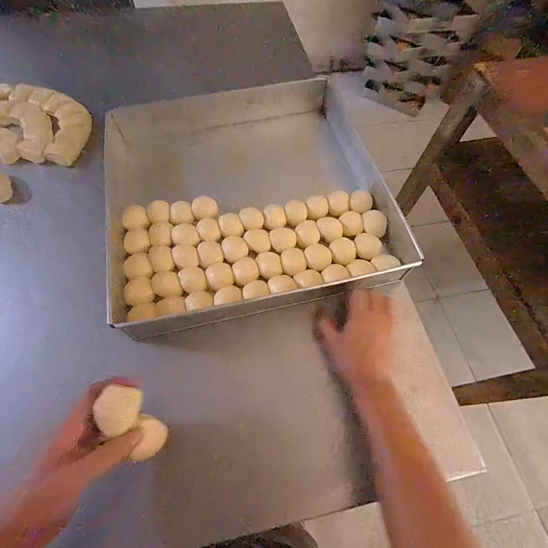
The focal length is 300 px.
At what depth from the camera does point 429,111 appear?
6.423 feet

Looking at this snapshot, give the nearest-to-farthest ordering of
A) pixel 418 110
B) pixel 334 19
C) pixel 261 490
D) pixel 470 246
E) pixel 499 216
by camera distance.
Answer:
pixel 261 490, pixel 499 216, pixel 470 246, pixel 334 19, pixel 418 110

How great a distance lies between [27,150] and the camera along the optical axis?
54.4 cm

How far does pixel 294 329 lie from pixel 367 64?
2.086 metres

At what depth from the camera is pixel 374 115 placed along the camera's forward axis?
2.027 m

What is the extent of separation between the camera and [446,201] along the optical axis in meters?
0.981

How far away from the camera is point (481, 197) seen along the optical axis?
2.886 feet

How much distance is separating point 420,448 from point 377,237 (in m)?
0.286

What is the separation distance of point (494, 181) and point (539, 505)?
4.024 feet

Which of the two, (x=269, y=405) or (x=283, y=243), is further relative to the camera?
(x=283, y=243)

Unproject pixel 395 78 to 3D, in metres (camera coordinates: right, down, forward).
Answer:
(0.737, -1.185, 1.842)

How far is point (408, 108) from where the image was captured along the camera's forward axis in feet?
6.414

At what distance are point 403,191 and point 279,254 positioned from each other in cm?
91.5

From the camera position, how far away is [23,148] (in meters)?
0.541

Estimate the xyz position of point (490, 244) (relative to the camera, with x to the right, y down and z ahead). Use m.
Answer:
(0.619, -0.083, 0.869)

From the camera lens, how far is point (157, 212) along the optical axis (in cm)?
47.6

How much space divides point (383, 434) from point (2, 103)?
33.34 inches

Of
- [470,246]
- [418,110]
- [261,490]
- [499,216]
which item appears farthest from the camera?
[418,110]

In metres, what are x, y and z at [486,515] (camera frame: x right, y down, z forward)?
(0.826, 0.939, 1.182)

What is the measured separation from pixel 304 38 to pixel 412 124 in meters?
0.870

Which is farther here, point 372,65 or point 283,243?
point 372,65

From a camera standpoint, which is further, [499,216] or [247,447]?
[499,216]

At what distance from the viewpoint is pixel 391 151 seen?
6.991 ft
